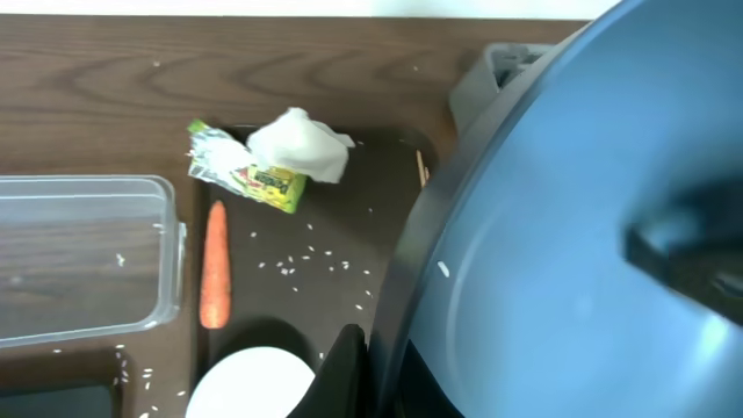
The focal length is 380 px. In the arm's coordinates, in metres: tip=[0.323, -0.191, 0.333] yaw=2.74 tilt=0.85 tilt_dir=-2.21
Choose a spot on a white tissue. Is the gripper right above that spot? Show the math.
White tissue: at (295, 144)
Spot straight below the gripper: (288, 348)
Error right in the picture ≈ -0.014 m
Error up in the picture ≈ 0.227 m
Picture right, in the arm's axes = (cos(yaw), sin(yaw)) = (cos(2.74), sin(2.74)) = (-0.920, 0.391)
Picture up, in the arm's axes = (-sin(yaw), cos(yaw)) = (-0.391, -0.920)
Move = error right × picture right + error up × picture up = -0.014 × (-0.920, 0.391) + 0.227 × (-0.391, -0.920) = (-0.076, -0.214) m
Goal = tip + move = (0.323, -0.191) + (-0.076, -0.214) = (0.247, -0.405) m
Length of the move = √((-0.076)² + (-0.214)²) = 0.227 m
Lined up (within 0.02 m)? 0.227 ≥ 0.02, so no
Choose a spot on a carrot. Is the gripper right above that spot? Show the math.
Carrot: at (215, 274)
Spot straight below the gripper: (288, 348)
Error right in the picture ≈ -0.081 m
Error up in the picture ≈ 0.070 m
Picture right, in the arm's axes = (cos(yaw), sin(yaw)) = (cos(2.74), sin(2.74)) = (-0.920, 0.391)
Picture up, in the arm's axes = (-sin(yaw), cos(yaw)) = (-0.391, -0.920)
Move = error right × picture right + error up × picture up = -0.081 × (-0.920, 0.391) + 0.070 × (-0.391, -0.920) = (0.047, -0.096) m
Goal = tip + move = (0.323, -0.191) + (0.047, -0.096) = (0.370, -0.287) m
Length of the move = √(0.047² + (-0.096)²) = 0.107 m
Lined up (within 0.02 m)? 0.107 ≥ 0.02, so no
